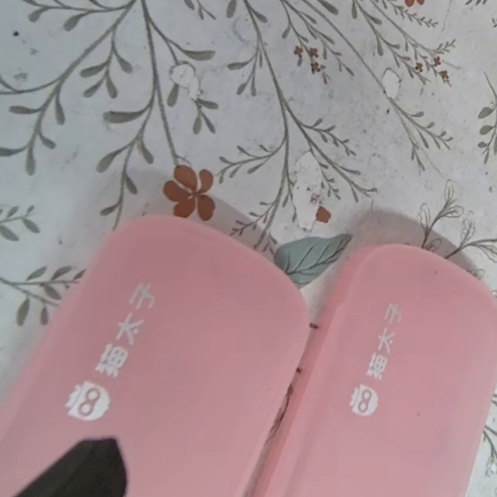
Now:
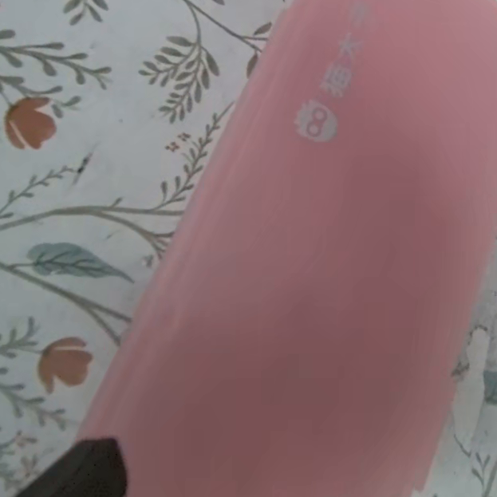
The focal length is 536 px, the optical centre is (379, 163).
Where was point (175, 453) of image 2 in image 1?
out of view
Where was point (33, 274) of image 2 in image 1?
out of view
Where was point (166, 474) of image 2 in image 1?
out of view
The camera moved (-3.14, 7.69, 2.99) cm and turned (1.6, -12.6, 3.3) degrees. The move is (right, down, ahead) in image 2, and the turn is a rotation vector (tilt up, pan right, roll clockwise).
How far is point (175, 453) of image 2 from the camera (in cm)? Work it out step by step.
In image 1: out of view, so can't triangulate
Depth by eye ≈ 12.2 cm
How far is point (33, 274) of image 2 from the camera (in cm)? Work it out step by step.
In image 1: out of view, so can't triangulate
Depth by eye ≈ 12.9 cm
